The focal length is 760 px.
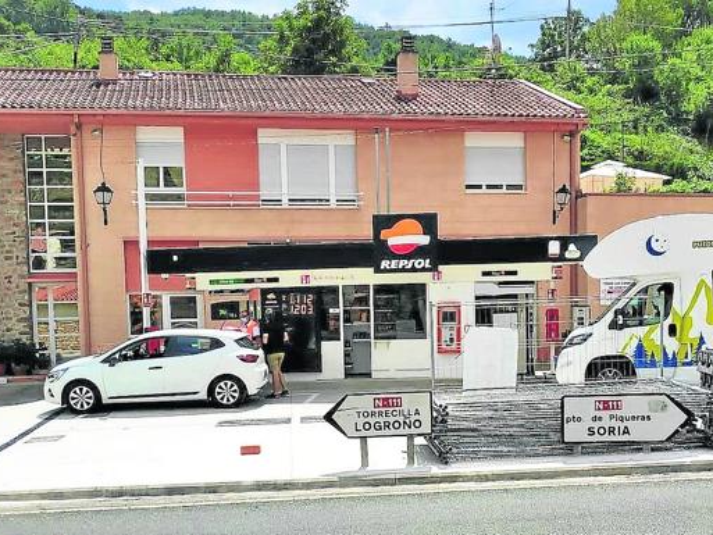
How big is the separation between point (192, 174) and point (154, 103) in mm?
1879

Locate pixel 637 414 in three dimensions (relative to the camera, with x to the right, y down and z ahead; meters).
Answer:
(3.41, 1.79, 9.33)

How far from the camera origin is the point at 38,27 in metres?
76.9

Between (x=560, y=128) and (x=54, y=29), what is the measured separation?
71.6m

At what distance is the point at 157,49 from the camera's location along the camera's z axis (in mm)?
56921

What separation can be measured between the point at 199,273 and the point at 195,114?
4.28m

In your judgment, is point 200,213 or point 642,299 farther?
point 200,213

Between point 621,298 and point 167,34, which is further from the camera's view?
point 167,34

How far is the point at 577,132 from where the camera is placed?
19184 millimetres

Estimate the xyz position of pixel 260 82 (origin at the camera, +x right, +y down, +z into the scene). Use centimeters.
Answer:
(-269, -518, 2108)

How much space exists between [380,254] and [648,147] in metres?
29.6

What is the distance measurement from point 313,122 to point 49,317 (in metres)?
8.45

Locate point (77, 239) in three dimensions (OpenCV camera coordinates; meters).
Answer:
(-6.49, -0.65, 17.29)

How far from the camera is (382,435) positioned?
29.3 feet

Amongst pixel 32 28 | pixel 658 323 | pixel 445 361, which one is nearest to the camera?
pixel 658 323

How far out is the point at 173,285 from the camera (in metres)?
17.5

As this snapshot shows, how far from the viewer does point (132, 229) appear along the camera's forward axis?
17.5 meters

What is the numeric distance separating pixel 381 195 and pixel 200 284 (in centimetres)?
528

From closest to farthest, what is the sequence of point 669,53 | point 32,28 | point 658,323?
point 658,323, point 669,53, point 32,28

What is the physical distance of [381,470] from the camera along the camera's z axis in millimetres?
8942

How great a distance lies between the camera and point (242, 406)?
1368 cm

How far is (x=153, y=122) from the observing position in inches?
687

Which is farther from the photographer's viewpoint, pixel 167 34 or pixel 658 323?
pixel 167 34
